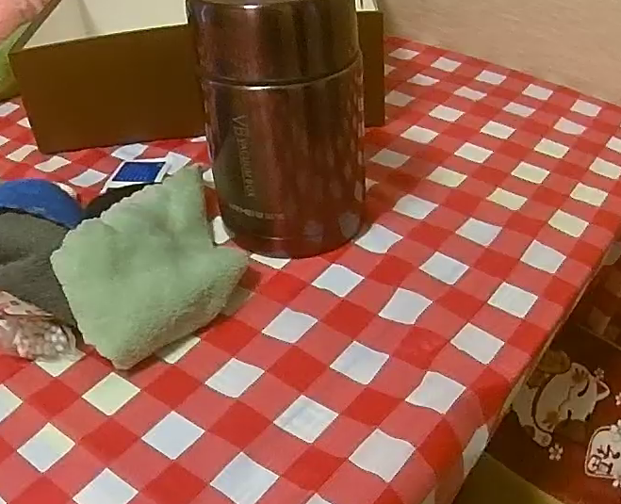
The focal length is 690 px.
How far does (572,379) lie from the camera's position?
72.2 cm

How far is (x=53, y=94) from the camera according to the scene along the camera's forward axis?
0.63m

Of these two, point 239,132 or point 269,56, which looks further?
point 239,132

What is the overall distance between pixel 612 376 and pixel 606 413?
0.174ft

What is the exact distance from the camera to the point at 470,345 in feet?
1.43

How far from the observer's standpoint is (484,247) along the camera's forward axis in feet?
1.70

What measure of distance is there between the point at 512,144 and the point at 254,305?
30.9 cm

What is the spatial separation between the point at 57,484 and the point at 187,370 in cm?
11.0

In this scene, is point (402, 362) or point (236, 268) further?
point (236, 268)

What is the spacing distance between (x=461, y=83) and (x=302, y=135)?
0.35m

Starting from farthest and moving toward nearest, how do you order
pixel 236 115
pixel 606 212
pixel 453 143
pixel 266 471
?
pixel 453 143, pixel 606 212, pixel 236 115, pixel 266 471

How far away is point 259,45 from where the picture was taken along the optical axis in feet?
1.38

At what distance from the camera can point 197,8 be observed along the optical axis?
1.410 feet

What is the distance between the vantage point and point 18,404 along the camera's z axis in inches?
16.35

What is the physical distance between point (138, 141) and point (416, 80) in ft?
0.98

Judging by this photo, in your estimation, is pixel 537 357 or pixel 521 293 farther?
pixel 521 293

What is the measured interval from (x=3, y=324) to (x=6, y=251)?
0.05m

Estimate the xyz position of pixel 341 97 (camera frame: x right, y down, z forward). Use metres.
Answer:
(0.022, -0.102, 0.458)

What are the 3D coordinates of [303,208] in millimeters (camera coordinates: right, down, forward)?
(-4, -30, 493)

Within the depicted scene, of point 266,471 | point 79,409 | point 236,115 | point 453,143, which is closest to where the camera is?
point 266,471

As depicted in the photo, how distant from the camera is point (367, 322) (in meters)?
0.46

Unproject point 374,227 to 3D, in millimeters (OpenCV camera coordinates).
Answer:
(49, -19, 542)

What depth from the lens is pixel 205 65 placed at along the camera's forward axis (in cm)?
45.0
